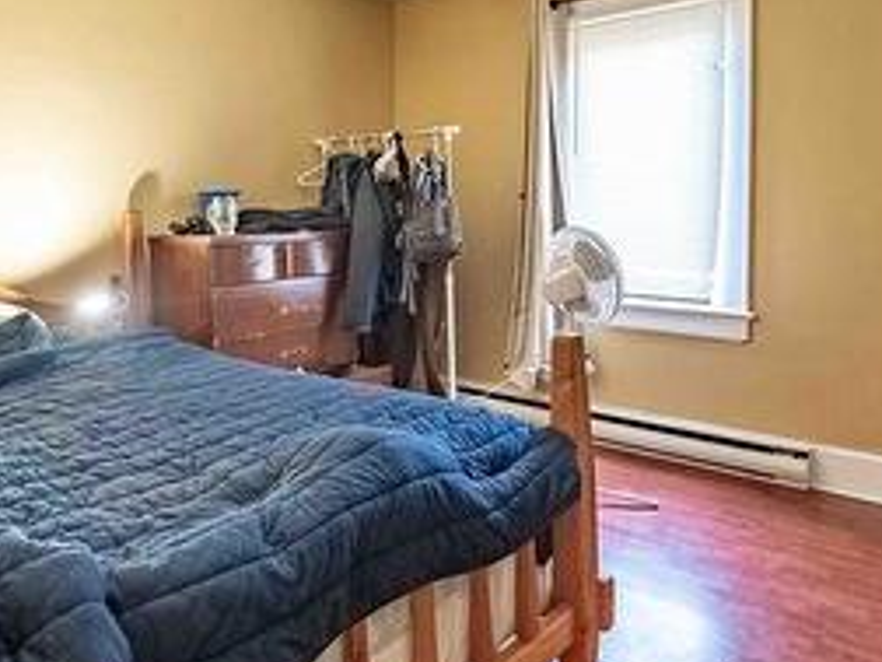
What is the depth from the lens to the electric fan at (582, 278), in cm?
259.2
